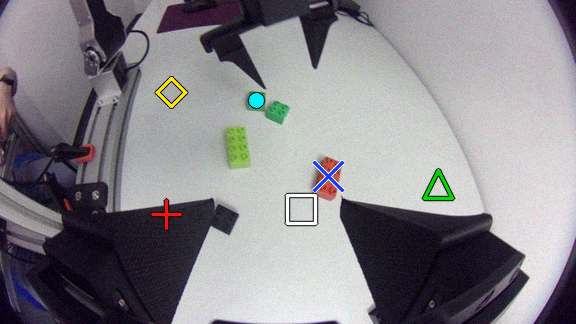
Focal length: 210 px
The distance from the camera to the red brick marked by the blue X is 30.8 cm.
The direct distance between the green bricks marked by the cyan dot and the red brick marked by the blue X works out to 18.2 cm.
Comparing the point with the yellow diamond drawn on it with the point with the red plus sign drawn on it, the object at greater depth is the point with the yellow diamond drawn on it.
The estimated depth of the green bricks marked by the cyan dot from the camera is 35.7 cm.
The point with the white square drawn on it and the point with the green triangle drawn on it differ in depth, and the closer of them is the point with the white square drawn on it.
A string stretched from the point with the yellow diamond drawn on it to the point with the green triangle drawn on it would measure 62.4 cm.
